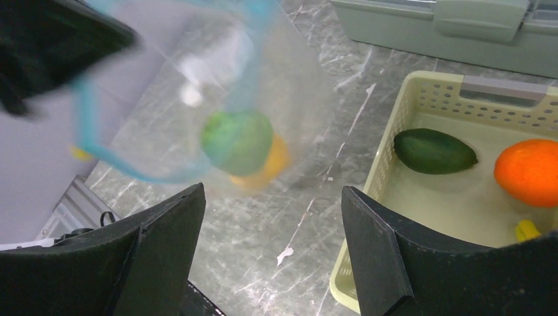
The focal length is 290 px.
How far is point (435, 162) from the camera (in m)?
0.35
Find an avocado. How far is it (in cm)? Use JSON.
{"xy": [431, 151], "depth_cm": 34.6}
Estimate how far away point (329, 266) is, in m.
0.40
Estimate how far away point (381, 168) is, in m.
0.36
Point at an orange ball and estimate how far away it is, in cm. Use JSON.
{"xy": [526, 167], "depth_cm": 29.4}
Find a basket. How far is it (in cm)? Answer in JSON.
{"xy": [493, 112], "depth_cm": 35.8}
